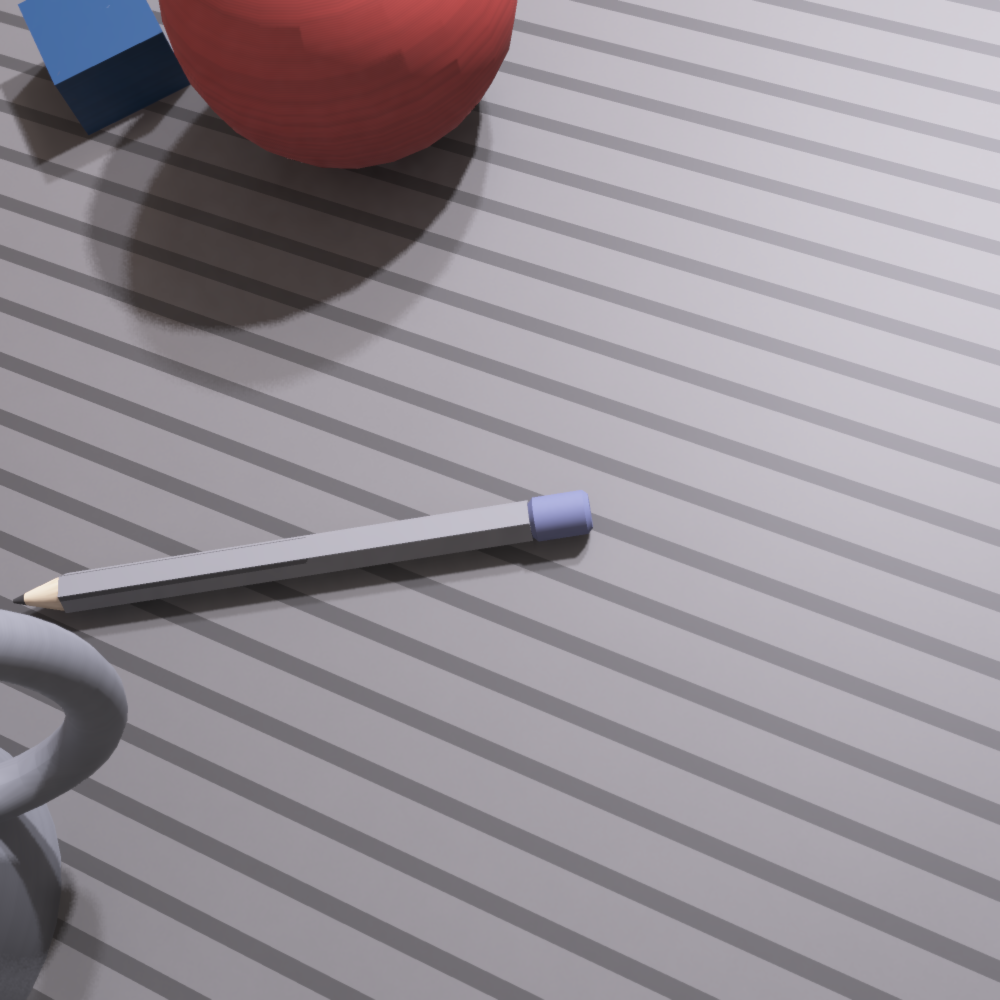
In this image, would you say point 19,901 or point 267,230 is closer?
point 19,901

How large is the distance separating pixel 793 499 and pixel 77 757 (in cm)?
14.1

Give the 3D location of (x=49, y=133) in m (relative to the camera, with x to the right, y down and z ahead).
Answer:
(-0.111, -0.091, 0.321)

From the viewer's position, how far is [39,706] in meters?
0.26

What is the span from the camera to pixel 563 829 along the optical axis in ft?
0.78

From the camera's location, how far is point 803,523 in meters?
0.25

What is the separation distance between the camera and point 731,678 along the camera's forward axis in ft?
0.80

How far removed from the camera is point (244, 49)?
0.829 feet

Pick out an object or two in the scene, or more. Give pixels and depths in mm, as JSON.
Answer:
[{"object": "block", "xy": [104, 56], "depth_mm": 304}]

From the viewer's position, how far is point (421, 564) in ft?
0.86

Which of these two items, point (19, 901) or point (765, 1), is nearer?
point (19, 901)

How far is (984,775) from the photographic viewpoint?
23.0cm

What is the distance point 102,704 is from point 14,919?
54 mm

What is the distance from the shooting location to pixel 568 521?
252 mm

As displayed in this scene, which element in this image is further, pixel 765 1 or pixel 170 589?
pixel 765 1

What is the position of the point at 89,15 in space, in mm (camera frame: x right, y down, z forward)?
(-98, -115, 310)

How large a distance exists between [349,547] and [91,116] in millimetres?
137
